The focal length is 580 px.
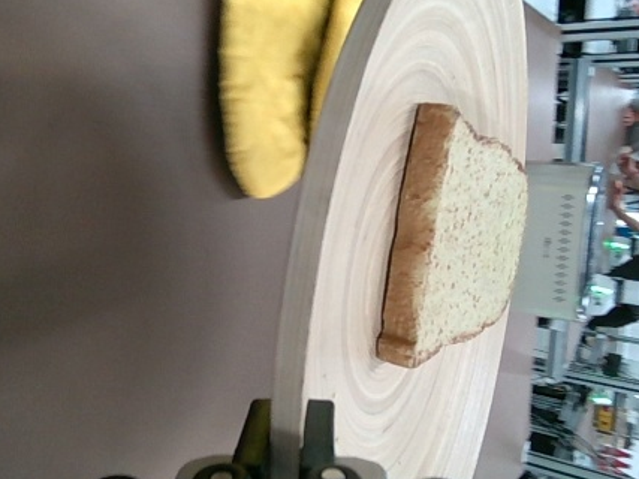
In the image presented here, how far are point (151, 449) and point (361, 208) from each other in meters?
0.249

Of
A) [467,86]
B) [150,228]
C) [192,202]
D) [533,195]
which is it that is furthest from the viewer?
[533,195]

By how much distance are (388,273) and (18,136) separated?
186 millimetres

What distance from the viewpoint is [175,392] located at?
15.25 inches

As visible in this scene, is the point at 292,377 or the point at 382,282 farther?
the point at 382,282

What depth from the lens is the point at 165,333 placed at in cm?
37.3

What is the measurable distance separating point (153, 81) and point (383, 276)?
0.193 meters

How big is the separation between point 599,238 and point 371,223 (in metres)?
0.835

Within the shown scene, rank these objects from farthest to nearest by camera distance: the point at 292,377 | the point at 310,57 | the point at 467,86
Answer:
the point at 310,57 → the point at 467,86 → the point at 292,377

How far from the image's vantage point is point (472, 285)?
0.294 meters

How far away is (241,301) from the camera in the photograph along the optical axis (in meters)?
0.439

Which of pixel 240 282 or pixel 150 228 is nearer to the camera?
pixel 150 228

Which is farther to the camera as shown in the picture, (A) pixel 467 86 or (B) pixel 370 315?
(A) pixel 467 86

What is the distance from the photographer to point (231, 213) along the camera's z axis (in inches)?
16.46

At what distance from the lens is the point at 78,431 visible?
323 mm

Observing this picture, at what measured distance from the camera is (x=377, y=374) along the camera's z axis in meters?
0.253

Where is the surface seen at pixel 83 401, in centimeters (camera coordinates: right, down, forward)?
(-13.2, 9.1, 32.4)

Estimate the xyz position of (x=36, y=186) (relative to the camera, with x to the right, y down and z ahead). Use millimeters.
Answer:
(-140, -26, 287)

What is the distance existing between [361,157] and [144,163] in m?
0.183

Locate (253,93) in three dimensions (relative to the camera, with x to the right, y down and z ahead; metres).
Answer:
(-0.046, -0.101, 0.403)

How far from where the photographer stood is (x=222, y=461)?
0.411 ft

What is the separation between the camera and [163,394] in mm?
378
